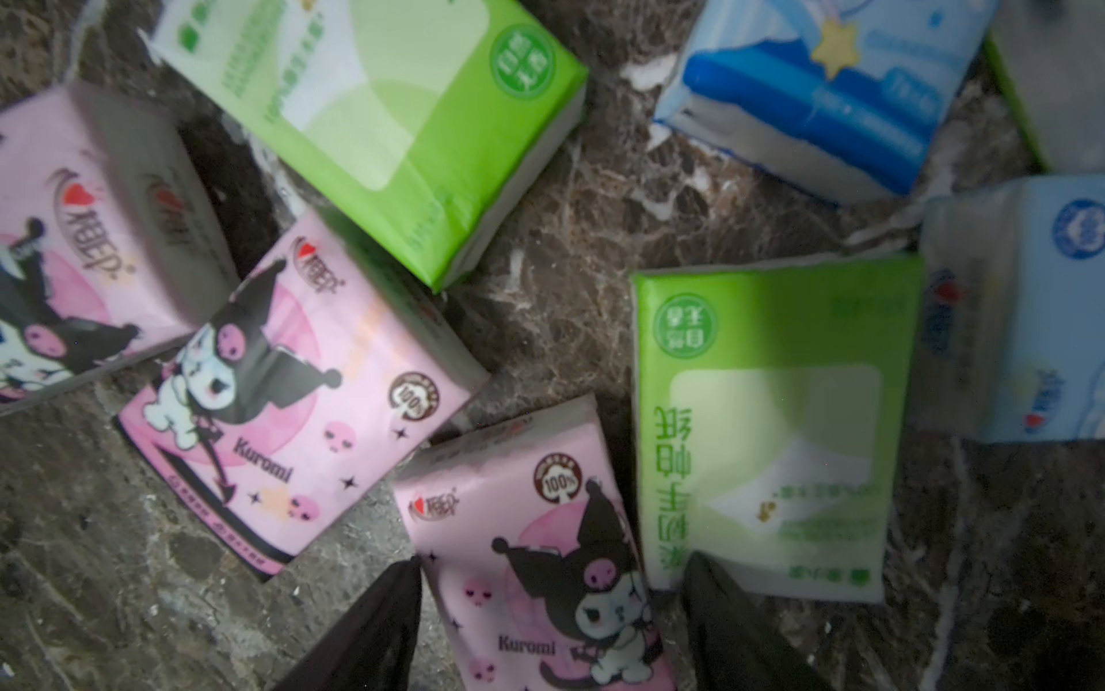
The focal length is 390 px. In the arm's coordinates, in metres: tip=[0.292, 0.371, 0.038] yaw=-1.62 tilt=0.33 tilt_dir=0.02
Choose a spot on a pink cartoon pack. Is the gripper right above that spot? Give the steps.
Pink cartoon pack: pixel (507, 598)
Going straight down, the gripper lands at: (549, 574)
Error right in the image: about -0.010 m
Error up in the image: about -0.002 m
Image right, in the arm's axes = (cos(yaw), sin(yaw)) = (cos(-1.62), sin(-1.62)) = (-0.049, -0.999)
Image up, in the arm's axes = (-sin(yaw), cos(yaw)) = (0.999, -0.049)
Move = error right * image right + error up * image up = -0.010 * (-0.049, -0.999) + (-0.002) * (0.999, -0.049) = (-0.002, 0.010) m
New position = tip + move = (0.292, 0.371) + (-0.002, 0.010) = (0.290, 0.381) m
Length of the move = sqrt((-0.002)^2 + 0.010^2) = 0.010 m
Lined up (within 0.02 m)? 0.010 < 0.02, so yes
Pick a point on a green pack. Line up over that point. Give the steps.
Green pack: pixel (758, 431)
Going straight down, the gripper lands at: (549, 574)
Error right in the image: about 0.044 m
Error up in the image: about 0.037 m
Image right, in the arm's axes = (cos(yaw), sin(yaw)) = (cos(-1.62), sin(-1.62)) = (-0.049, -0.999)
Image up, in the arm's axes = (-sin(yaw), cos(yaw)) = (0.999, -0.049)
Move = error right * image right + error up * image up = 0.044 * (-0.049, -0.999) + 0.037 * (0.999, -0.049) = (0.035, -0.046) m
New position = tip + move = (0.292, 0.371) + (0.035, -0.046) = (0.327, 0.325) m
Length of the move = sqrt(0.035^2 + (-0.046)^2) = 0.058 m
Lined up already (within 0.02 m)? 0.058 >= 0.02, so no
